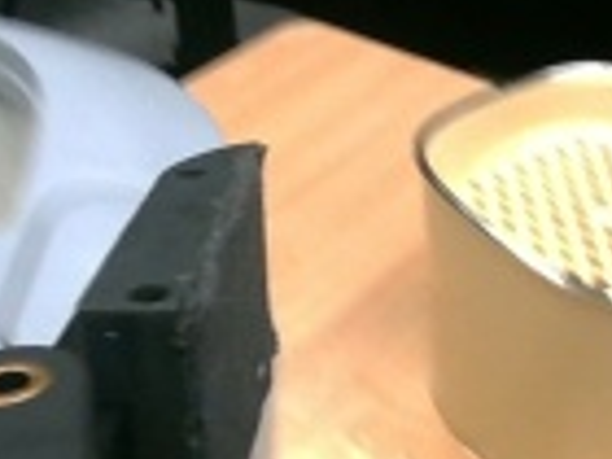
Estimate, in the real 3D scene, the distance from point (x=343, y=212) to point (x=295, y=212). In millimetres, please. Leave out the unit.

29

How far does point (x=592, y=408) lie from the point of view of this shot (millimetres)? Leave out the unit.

363

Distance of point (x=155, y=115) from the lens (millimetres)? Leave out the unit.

186

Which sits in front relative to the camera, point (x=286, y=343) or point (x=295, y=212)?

point (x=286, y=343)

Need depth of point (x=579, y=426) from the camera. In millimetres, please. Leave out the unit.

371

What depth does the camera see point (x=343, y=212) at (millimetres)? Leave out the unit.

569

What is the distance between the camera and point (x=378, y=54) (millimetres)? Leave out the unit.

721

